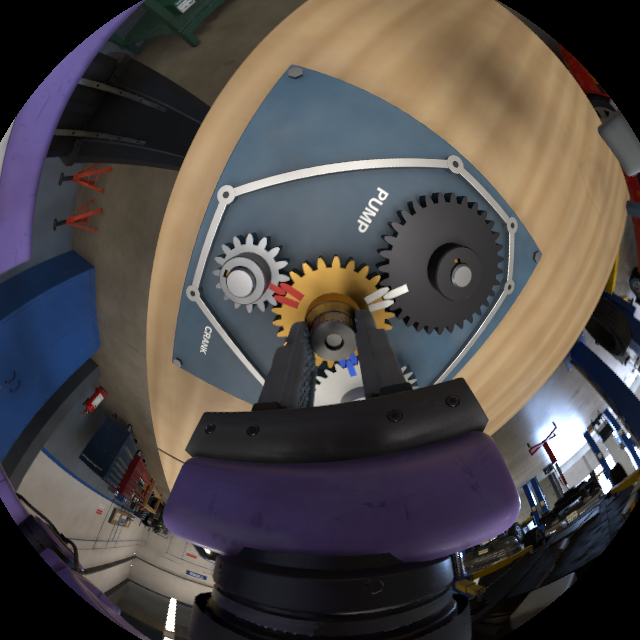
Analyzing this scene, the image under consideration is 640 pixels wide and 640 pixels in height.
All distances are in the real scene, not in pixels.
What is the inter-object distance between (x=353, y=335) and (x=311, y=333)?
27mm

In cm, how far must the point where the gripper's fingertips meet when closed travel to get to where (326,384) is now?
7.3

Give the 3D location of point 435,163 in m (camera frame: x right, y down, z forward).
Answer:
(0.088, -0.120, 0.123)

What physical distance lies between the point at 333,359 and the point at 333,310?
0.033 m

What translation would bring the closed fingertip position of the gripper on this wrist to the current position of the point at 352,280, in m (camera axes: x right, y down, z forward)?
(0.014, -0.038, 0.005)

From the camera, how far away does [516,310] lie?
0.649 ft

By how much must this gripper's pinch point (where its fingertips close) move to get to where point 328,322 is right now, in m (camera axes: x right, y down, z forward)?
(-0.005, -0.008, -0.017)

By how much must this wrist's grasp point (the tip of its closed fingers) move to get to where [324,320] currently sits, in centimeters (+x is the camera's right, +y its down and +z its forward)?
(-0.7, -0.9, -1.4)

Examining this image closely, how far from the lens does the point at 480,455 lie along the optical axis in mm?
35

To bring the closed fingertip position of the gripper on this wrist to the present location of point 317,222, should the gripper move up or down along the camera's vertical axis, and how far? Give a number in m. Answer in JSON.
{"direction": "up", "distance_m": 0.084}

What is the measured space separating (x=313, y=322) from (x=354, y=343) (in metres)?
0.031

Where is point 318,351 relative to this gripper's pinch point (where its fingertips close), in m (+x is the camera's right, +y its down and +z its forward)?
(-0.011, 0.012, -0.007)

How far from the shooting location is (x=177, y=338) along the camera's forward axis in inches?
8.44

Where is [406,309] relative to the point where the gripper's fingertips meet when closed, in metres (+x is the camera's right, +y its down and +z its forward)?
(0.059, -0.017, 0.013)

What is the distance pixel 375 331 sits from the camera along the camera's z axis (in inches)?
4.49

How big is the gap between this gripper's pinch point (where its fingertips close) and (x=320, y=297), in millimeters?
28

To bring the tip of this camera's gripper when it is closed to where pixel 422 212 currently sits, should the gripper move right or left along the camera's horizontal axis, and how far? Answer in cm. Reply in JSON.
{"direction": "right", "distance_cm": 6.2}

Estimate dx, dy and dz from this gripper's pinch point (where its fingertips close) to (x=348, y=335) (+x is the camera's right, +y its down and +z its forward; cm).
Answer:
(0.8, 0.1, -1.4)

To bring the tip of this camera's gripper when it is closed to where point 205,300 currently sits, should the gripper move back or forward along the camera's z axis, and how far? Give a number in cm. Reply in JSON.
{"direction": "forward", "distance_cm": 3.6}

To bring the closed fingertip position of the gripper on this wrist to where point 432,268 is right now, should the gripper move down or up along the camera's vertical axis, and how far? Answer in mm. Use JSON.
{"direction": "up", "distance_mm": 46}
